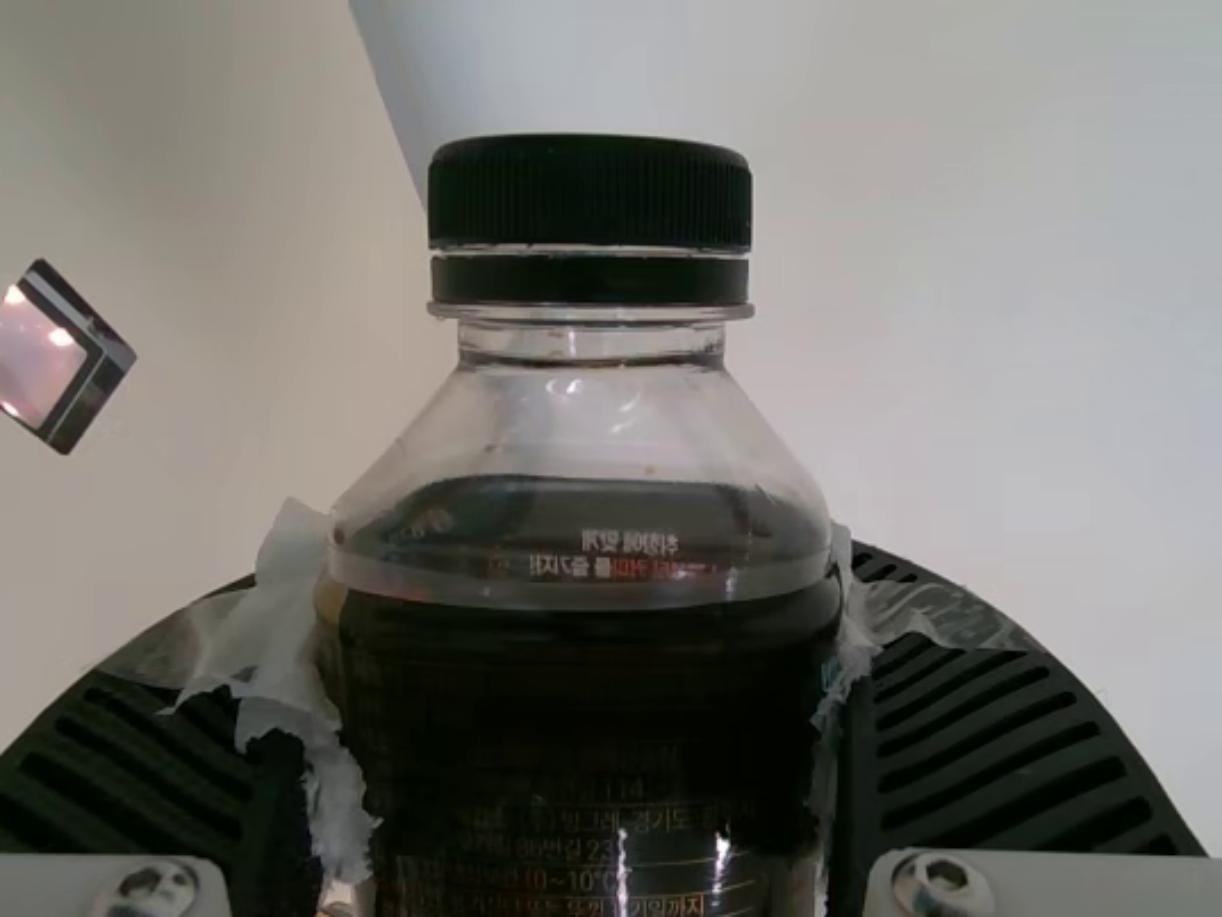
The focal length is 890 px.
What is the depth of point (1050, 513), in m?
0.652
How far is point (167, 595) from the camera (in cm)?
44.6
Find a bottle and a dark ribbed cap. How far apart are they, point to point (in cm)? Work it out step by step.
Bottle: at (581, 592), depth ≈ 8.7 cm
Dark ribbed cap: at (540, 187), depth ≈ 9.2 cm
Offset in the image plane ≈ 4.2 cm
Depth offset = 9.2 - 8.7 = 0.5 cm
Total distance = √(offset in the image plane² + depth offset²) = √(4.2² + 0.5²) = 4.2 cm
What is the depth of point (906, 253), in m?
0.507
